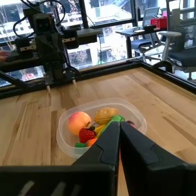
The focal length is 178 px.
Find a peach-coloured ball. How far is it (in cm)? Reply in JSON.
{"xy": [80, 121], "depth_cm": 38.4}
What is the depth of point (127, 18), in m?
3.90
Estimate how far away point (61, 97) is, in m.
0.65
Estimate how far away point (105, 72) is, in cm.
81.3
